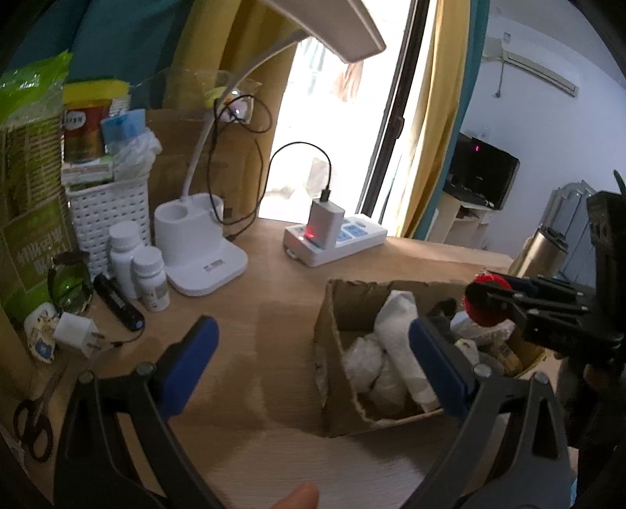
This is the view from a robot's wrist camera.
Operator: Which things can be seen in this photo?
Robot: There is a desk lamp, a power strip, a cardboard box, white bottles, scissors, a basket, curtains and a black gripper.
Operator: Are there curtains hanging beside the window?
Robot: Yes, there are.
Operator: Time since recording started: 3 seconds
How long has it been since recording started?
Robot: It has been 3 seconds since recording started.
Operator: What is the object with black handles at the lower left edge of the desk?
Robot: A pair of scissors
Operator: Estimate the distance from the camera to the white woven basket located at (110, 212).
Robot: It's 17.5 cm away.
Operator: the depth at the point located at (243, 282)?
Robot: Close to 27.3 cm.
